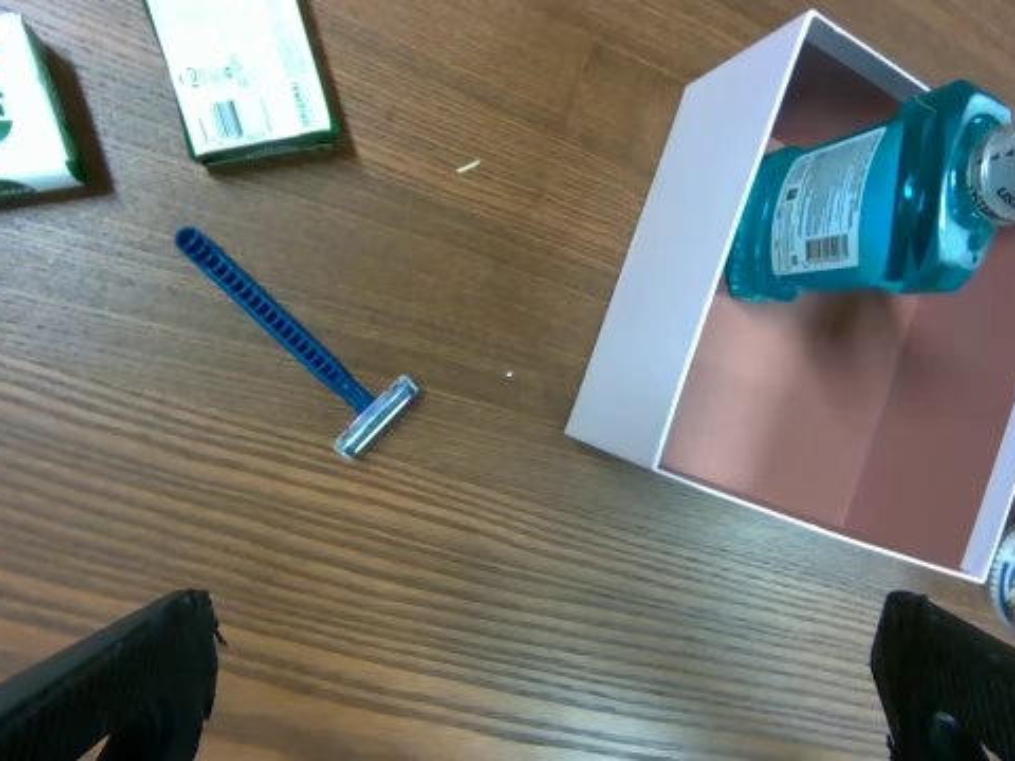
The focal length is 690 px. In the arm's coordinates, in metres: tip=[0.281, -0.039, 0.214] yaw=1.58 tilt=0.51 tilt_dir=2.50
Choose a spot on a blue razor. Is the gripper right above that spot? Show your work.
Blue razor: at (381, 411)
Where the gripper would land: (384, 431)
Error right in the image ≈ -0.001 m
Error up in the image ≈ 0.010 m
Image right, in the arm's axes = (cos(yaw), sin(yaw)) = (cos(1.58), sin(1.58)) = (-0.009, 1.000)
Image up, in the arm's axes = (-sin(yaw), cos(yaw)) = (-1.000, -0.009)
Move = error right × image right + error up × image up = -0.001 × (-0.009, 1.000) + 0.010 × (-1.000, -0.009) = (-0.010, -0.001) m
Goal = tip + move = (0.281, -0.039) + (-0.010, -0.001) = (0.271, -0.040) m
Length of the move = √((-0.010)² + (-0.001)²) = 0.010 m
Lined up (within 0.02 m)? 0.010 < 0.02, so yes
